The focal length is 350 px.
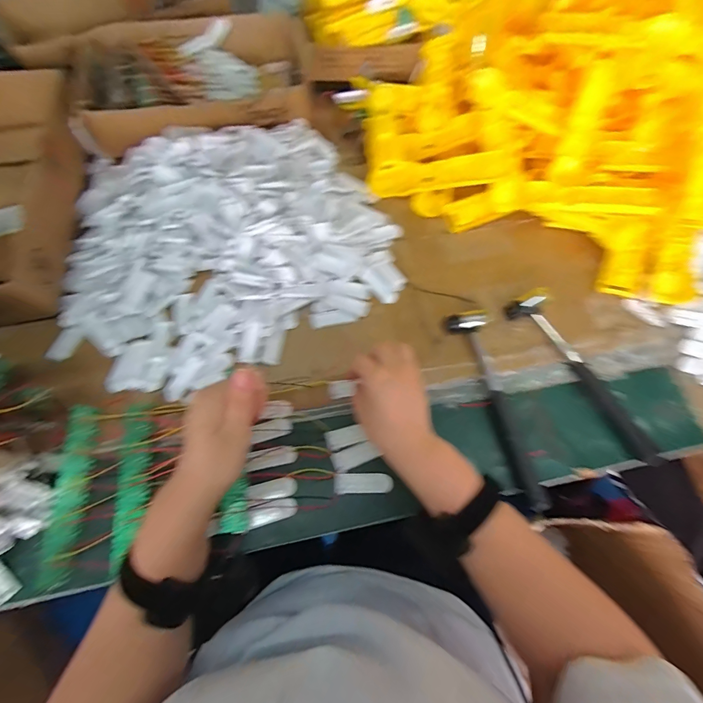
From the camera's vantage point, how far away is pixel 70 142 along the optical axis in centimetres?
55.2

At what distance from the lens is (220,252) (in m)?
0.485

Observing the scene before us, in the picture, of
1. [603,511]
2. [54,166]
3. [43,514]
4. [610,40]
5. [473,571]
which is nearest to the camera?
[473,571]

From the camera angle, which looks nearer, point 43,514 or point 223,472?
point 223,472

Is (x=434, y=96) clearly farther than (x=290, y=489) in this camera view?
Yes

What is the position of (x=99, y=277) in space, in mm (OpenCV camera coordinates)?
(-336, -98, 472)

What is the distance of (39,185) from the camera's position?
1.778 ft

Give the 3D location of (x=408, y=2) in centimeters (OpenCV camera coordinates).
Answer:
(9.8, -59.7, 60.5)

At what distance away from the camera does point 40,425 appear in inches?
14.73

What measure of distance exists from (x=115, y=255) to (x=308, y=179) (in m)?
0.290

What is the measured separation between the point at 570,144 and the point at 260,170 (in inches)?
17.37

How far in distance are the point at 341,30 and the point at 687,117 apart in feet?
1.793

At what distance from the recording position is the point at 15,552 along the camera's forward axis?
1.165 feet

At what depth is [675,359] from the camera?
17.87 inches

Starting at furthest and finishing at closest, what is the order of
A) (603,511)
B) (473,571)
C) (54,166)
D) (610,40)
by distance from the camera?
(603,511), (54,166), (610,40), (473,571)

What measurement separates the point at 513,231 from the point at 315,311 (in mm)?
323

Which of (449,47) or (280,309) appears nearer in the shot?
(280,309)

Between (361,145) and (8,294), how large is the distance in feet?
1.749

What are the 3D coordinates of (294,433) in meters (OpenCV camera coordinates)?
(-0.066, 0.095, 0.411)

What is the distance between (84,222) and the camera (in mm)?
529

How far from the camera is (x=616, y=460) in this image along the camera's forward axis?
15.85 inches

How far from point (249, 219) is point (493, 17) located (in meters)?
0.498

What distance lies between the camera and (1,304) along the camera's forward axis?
1.374 ft
